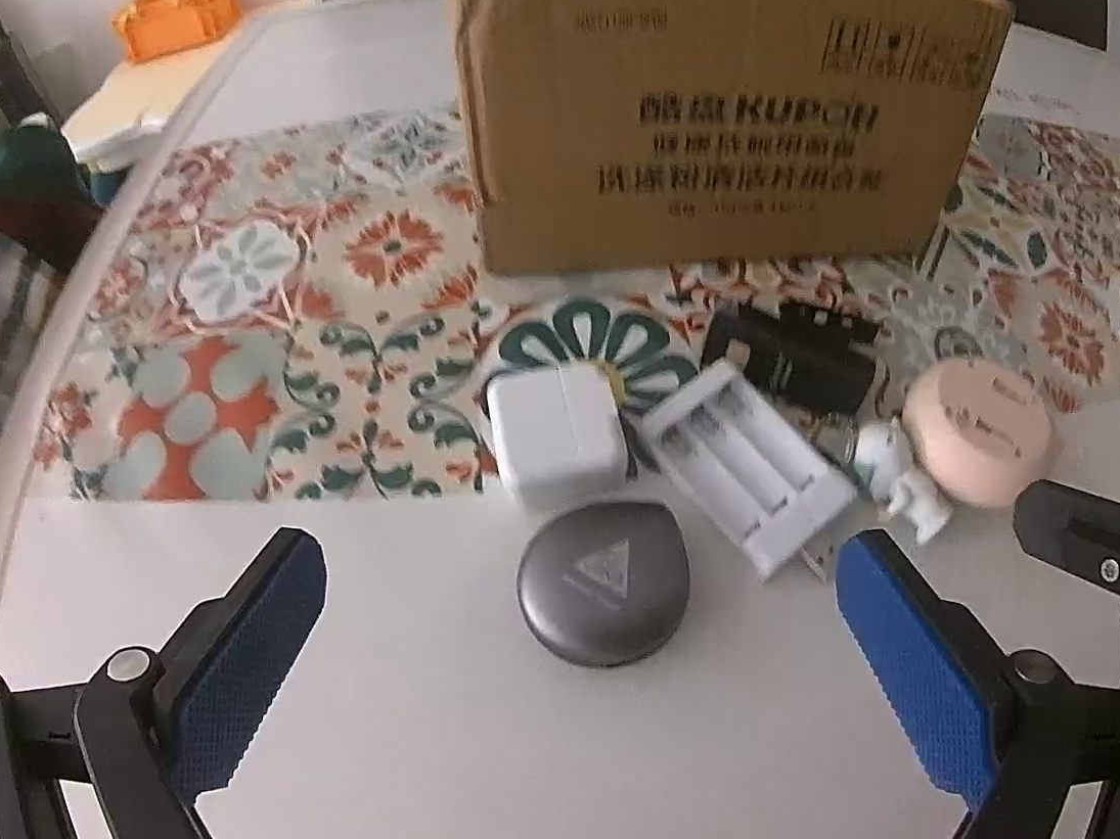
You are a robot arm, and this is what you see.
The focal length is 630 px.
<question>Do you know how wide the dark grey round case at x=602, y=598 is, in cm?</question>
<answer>5.5cm</answer>
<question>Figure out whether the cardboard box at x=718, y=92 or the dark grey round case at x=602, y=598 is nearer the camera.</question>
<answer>the dark grey round case</answer>
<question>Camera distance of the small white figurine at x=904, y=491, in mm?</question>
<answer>206mm</answer>
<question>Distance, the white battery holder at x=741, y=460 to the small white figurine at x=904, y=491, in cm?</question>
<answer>6.4cm</answer>
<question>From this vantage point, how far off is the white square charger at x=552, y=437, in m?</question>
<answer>0.213m</answer>
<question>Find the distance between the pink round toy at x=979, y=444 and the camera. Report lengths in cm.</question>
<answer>19.9cm</answer>
